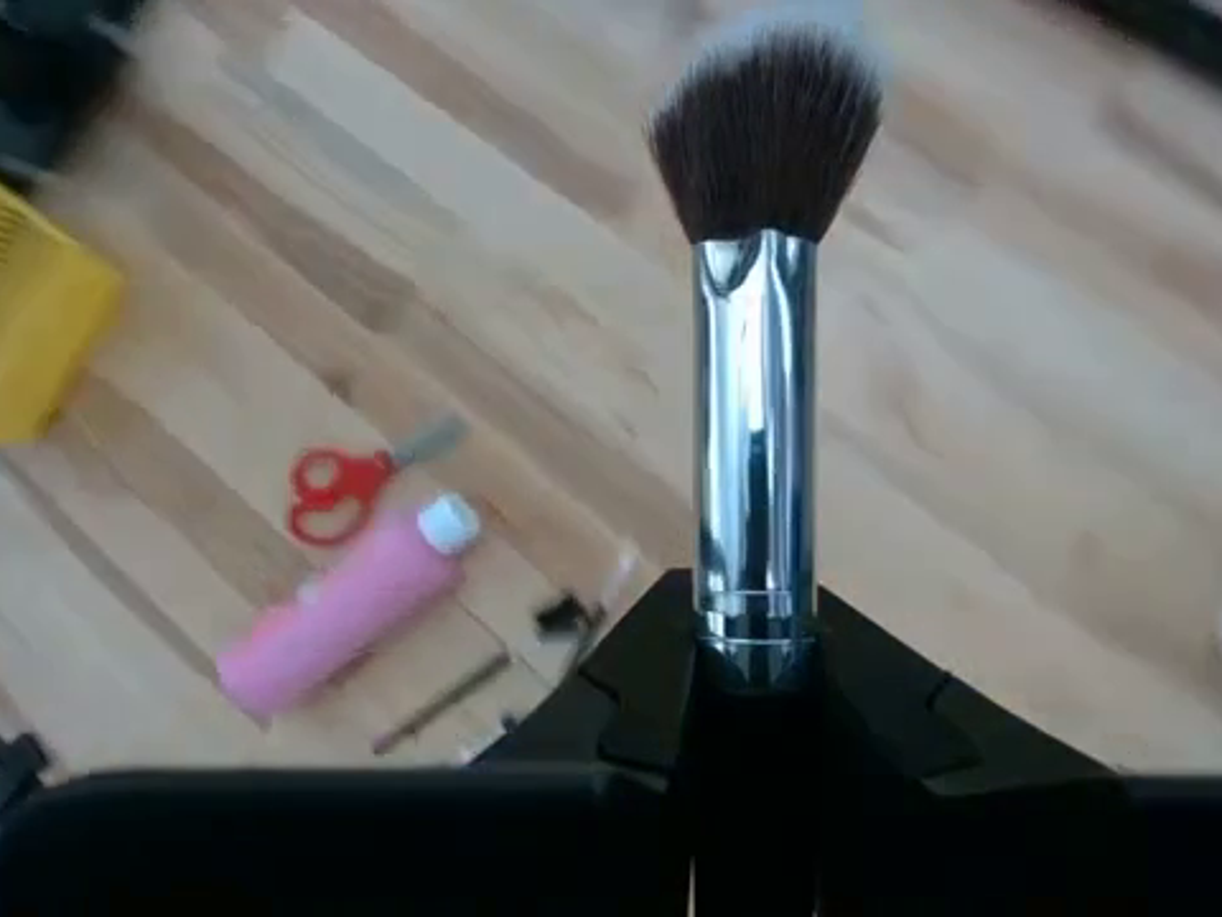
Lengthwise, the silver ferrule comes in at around 1.8 inches.
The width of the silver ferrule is 0.5 inches.
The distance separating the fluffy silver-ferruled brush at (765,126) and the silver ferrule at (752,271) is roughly 0.6 inches.
